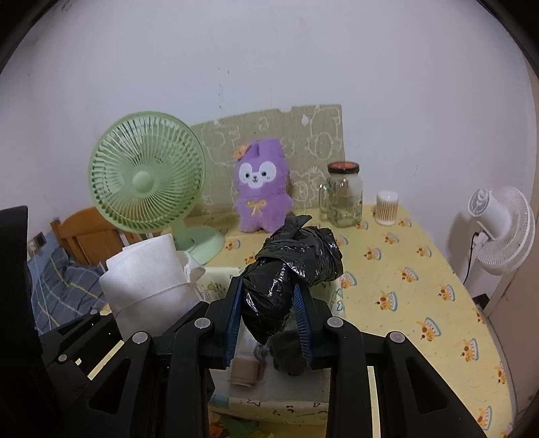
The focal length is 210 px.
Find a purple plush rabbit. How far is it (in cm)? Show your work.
Location: (261, 170)
Edges: (237, 189), (286, 183)
Apparent size = √((286 − 237)² + (189 − 183)²) = 49 px
Actual size ≈ 11.6 cm
Distance = focal length × actual size ÷ apparent size = 210 × 11.6 ÷ 49 = 49.7 cm
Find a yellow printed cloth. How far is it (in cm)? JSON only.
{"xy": [397, 282], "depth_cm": 28.6}
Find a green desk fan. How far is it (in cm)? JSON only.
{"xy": [147, 169], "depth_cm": 27.0}
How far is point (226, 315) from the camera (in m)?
0.083
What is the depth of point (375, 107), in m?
0.406
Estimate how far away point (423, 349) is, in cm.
17.7
